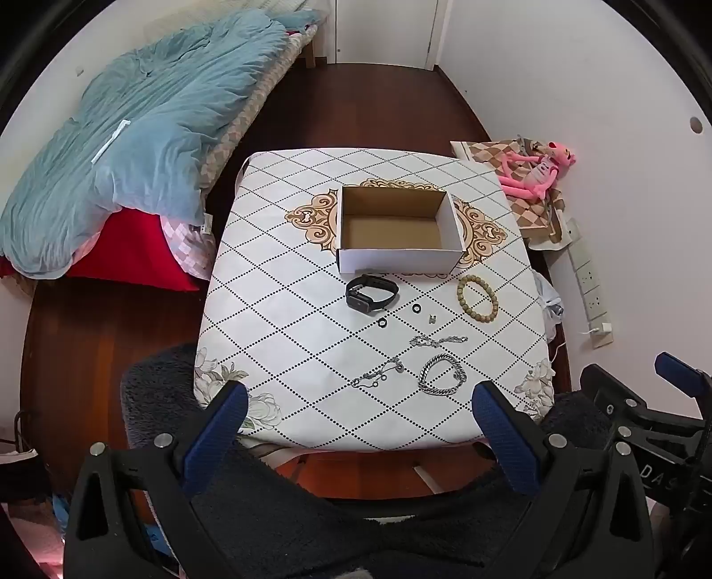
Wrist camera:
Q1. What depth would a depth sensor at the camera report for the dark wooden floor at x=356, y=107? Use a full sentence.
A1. In camera coordinates, the dark wooden floor at x=356, y=107 has a depth of 1348 mm.

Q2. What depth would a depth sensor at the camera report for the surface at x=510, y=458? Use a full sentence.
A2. In camera coordinates, the surface at x=510, y=458 has a depth of 72 mm.

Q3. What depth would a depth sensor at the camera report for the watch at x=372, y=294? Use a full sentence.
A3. In camera coordinates, the watch at x=372, y=294 has a depth of 405 mm.

